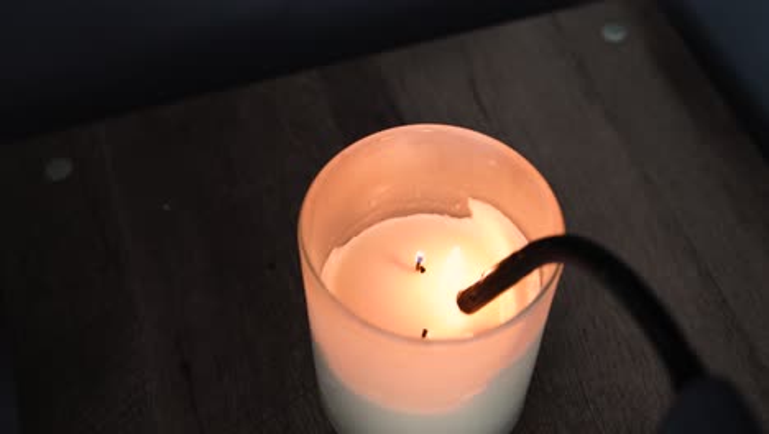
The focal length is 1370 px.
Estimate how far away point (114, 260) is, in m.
0.53
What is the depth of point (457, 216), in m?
0.49
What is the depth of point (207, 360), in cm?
50.8
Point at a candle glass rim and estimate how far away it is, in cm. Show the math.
Pixel: (406, 337)
Opposite edges: (301, 212), (561, 272)
Span in pixels = sqrt((561 - 301)^2 + (272 - 212)^2) = 267 px
Actual span ≈ 7.9 cm
Distance = focal length * actual span / span in pixels = 1370 * 7.9 / 267 = 40.5 cm
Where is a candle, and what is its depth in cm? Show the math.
Pixel: (436, 288)
Opposite edges: (324, 281), (536, 273)
Span in pixels = sqrt((536 - 324)^2 + (281 - 273)^2) = 212 px
Actual span ≈ 7.2 cm
Distance = focal length * actual span / span in pixels = 1370 * 7.2 / 212 = 46.5 cm
